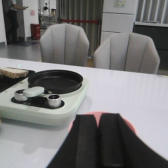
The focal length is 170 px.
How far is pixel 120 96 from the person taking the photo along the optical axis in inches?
24.29

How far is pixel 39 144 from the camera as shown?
1.253 feet

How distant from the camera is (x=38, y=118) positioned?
1.304 feet

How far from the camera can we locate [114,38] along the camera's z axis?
131.6cm

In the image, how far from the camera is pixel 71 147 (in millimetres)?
78

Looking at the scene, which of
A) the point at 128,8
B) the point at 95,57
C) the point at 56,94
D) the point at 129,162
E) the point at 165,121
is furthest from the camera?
the point at 128,8

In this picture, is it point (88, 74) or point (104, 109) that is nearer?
point (104, 109)

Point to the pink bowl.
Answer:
(129, 124)

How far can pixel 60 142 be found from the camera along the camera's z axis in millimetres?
388

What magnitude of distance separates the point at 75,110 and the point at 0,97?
0.190 m

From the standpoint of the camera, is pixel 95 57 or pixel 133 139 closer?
pixel 133 139

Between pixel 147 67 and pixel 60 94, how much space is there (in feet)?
2.980

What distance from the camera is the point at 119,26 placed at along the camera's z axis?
10.101ft

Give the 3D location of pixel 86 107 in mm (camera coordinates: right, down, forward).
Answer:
(8, 73, 528)

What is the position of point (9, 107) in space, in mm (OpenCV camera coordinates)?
(-170, 54, 407)

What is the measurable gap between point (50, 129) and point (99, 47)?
0.970 m

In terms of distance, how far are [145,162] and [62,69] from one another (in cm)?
83.2

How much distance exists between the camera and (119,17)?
3029mm
